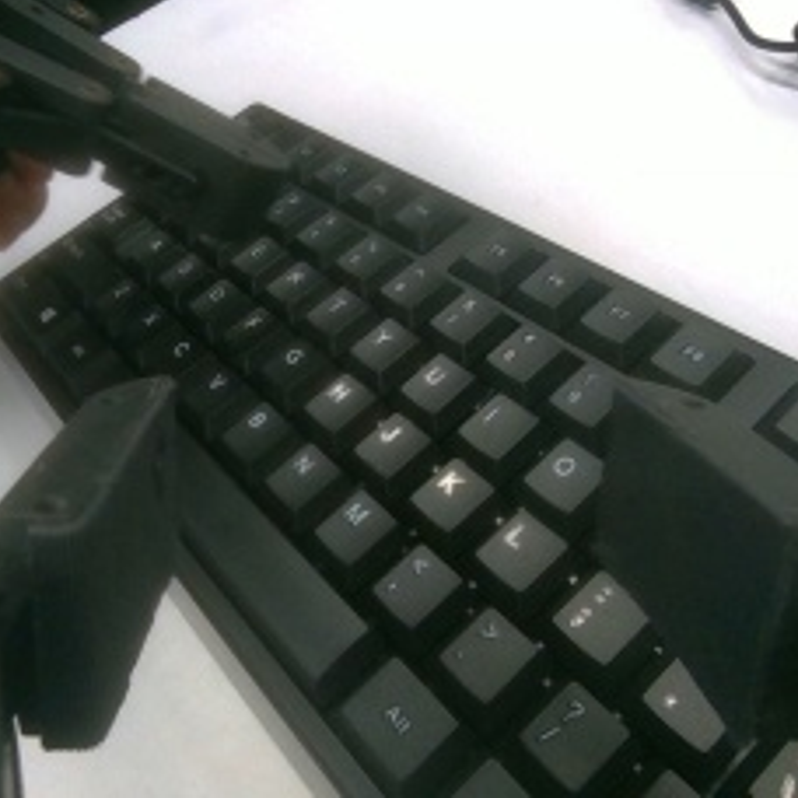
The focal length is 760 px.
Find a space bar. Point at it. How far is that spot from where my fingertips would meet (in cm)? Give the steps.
Where the fingertips would meet: at (381, 422), depth ~ 11.2 cm
Space bar: at (313, 631), depth ~ 14.9 cm
Forward = object depth - fingertip depth = 14.9 - 11.2 = 3.7 cm
Right of the fingertips ~ -1.0 cm
Down from the fingertips ~ 4.3 cm
Distance = sqrt(forward**2 + right**2 + down**2) = sqrt(3.7**2 + (-1.0)**2 + 4.3**2) = 5.8 cm
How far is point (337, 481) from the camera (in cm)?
17.0
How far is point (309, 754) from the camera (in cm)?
15.2
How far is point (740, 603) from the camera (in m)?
0.071
